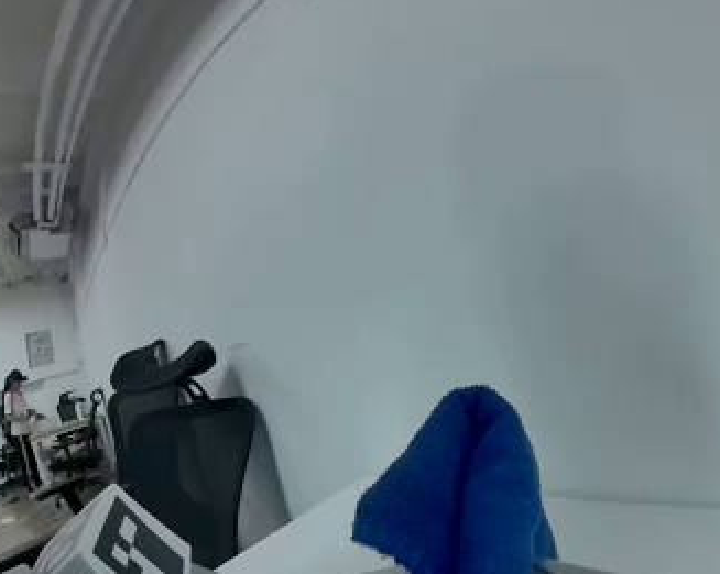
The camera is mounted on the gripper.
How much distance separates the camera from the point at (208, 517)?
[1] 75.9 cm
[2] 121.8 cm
[1]

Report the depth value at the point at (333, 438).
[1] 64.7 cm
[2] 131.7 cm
[1]

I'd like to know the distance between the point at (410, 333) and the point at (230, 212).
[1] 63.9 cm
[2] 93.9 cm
[1]

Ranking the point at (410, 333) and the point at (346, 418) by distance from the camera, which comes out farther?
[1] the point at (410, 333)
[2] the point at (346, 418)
[2]

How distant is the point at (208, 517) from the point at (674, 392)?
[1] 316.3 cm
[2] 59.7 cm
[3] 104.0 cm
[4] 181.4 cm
[3]

